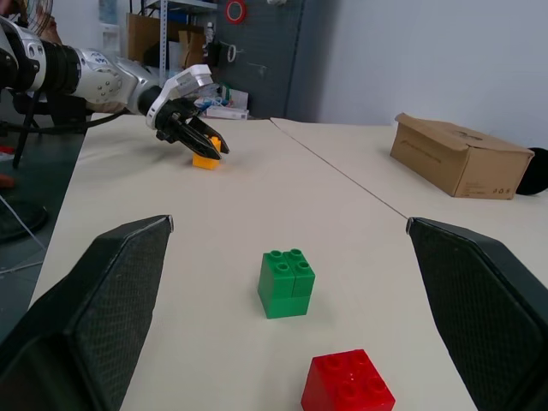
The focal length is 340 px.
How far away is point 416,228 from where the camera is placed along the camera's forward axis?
0.097m

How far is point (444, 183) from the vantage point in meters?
0.549

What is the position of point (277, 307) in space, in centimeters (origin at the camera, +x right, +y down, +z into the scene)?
(0.6, 7.4, 23.9)

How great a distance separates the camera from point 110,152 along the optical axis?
0.485m

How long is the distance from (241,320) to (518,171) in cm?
54.4

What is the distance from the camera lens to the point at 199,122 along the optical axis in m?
0.474

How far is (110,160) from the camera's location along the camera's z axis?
1.509 ft

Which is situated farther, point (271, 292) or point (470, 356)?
point (271, 292)

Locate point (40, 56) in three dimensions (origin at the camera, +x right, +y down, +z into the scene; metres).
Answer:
(-0.245, -0.157, 0.358)

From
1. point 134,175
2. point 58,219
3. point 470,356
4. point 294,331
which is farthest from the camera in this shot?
point 134,175

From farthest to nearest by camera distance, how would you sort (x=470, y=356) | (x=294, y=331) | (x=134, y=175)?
(x=134, y=175) > (x=294, y=331) > (x=470, y=356)

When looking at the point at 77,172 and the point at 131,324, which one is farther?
the point at 77,172

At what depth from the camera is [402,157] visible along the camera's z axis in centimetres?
65.7

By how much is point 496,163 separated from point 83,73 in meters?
0.600

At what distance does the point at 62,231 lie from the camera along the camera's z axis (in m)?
0.305

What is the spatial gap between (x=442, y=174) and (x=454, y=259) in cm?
53.7

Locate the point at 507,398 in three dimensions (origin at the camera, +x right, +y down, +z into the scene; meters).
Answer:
(0.043, 0.036, 0.061)

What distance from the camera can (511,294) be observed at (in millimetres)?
60

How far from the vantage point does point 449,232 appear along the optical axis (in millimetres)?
81

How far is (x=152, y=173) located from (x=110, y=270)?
15.79 inches

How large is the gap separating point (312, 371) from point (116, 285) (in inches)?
5.49

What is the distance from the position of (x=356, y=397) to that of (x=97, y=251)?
0.142m

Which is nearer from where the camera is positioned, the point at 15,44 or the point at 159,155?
the point at 15,44
